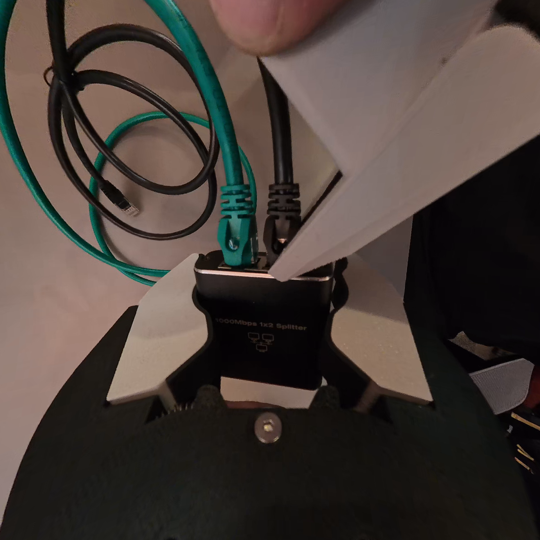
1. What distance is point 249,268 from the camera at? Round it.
Somewhere near 8 cm.
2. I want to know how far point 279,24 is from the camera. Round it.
The camera is 4 cm from point 279,24.
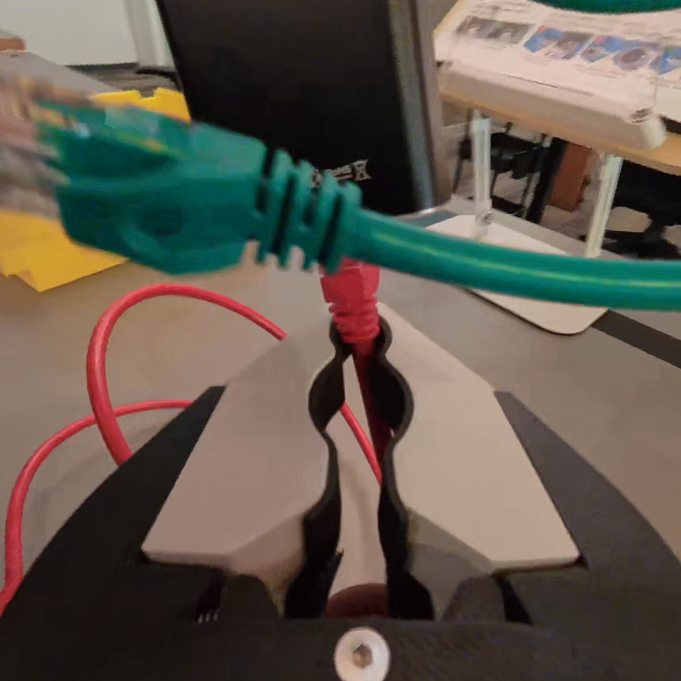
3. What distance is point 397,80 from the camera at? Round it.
Somewhere near 7 cm.
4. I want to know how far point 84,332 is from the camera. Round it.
The camera is 37 cm from point 84,332.
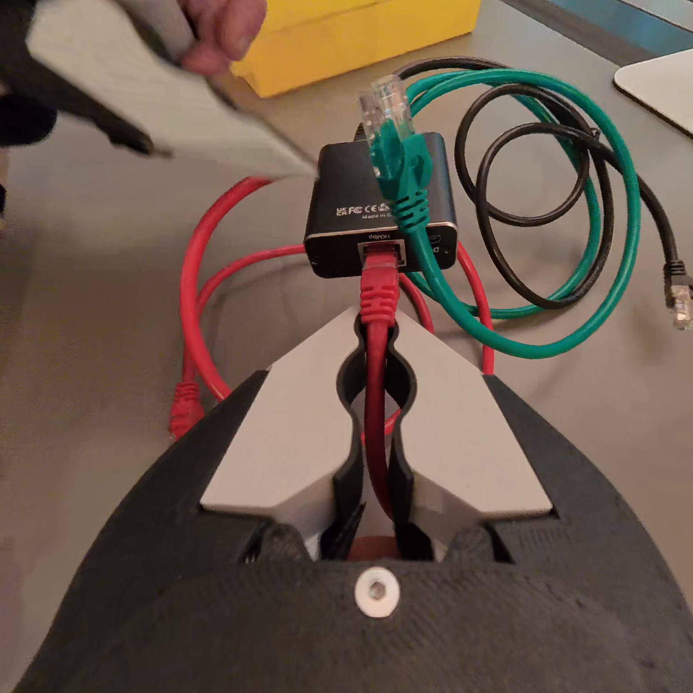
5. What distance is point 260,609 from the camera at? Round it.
Somewhere near 5 cm.
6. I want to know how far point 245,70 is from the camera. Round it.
The camera is 35 cm from point 245,70.
